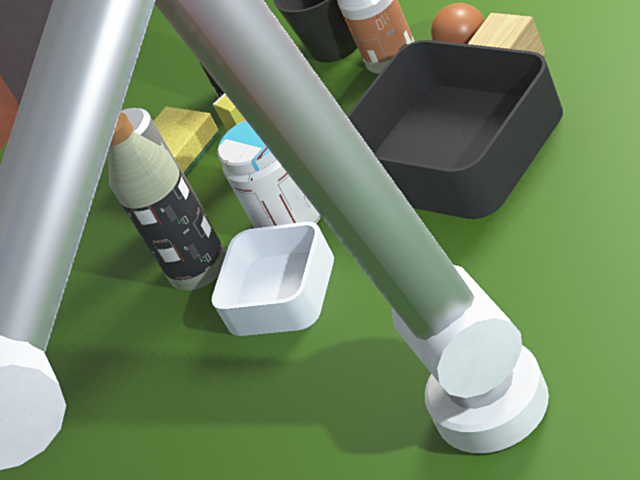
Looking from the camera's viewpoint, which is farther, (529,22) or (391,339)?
(529,22)

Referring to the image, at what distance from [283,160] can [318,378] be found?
0.361 metres

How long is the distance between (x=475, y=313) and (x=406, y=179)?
0.989ft

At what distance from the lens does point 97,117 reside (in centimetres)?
86.2

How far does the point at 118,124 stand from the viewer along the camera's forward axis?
137.1 centimetres

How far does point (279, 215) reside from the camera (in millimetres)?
1443

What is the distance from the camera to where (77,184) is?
859 mm

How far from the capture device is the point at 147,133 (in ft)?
4.796

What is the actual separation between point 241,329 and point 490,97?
342 mm

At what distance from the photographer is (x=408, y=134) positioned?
151.6cm

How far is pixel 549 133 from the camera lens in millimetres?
1441

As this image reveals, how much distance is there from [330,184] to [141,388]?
17.75 inches

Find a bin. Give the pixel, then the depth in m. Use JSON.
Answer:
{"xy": [457, 122], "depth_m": 1.501}

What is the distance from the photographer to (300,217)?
4.764 feet

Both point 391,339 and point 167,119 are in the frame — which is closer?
point 391,339

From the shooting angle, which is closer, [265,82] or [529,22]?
[265,82]

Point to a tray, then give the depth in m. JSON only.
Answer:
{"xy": [273, 279], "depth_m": 1.438}

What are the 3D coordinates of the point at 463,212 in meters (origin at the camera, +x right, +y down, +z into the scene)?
(0.130, -0.025, 1.399)

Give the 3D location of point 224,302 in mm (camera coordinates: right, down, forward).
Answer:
(-87, 57, 1411)
